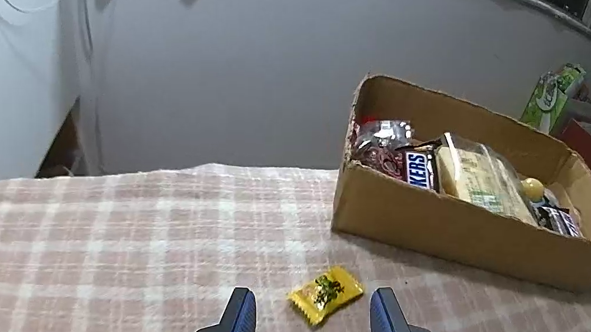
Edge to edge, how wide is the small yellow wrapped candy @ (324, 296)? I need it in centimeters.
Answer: 2.6 centimeters
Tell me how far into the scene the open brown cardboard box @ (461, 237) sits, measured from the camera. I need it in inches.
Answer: 9.6 inches
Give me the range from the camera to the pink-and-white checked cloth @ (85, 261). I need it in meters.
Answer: 0.209 meters
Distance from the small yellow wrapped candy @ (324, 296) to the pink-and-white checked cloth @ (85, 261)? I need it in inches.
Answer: 6.4 inches
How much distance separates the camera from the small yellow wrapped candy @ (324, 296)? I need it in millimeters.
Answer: 219 millimeters
